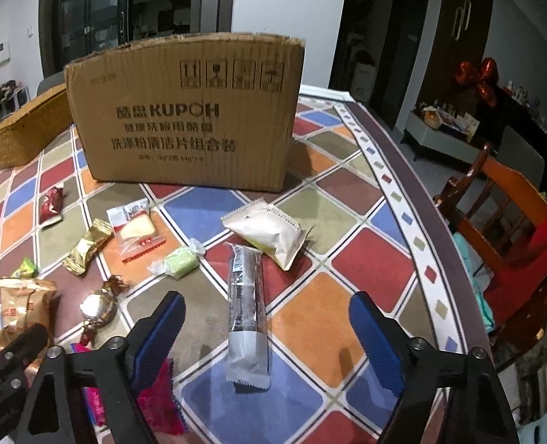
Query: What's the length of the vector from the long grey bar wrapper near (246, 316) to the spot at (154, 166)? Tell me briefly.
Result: My estimate is 6.9 in.
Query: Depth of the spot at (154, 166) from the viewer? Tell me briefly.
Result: Around 8.7 in.
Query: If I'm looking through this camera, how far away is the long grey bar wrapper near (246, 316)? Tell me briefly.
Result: Roughly 5.5 in.
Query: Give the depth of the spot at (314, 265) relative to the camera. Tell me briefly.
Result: Roughly 7.6 in.
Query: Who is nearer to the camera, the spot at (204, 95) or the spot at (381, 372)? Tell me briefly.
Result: The spot at (381, 372), by the look of it.
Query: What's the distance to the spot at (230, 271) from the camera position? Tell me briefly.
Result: Roughly 6.5 in.
